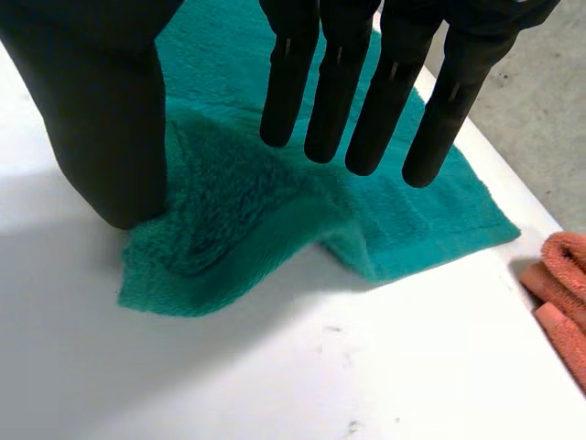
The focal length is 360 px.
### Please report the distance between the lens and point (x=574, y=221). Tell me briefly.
The depth is 55.3 centimetres.

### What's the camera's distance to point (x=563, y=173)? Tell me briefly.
Looks like 55.0 centimetres.

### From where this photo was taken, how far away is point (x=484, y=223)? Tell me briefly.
30.5 centimetres or so.

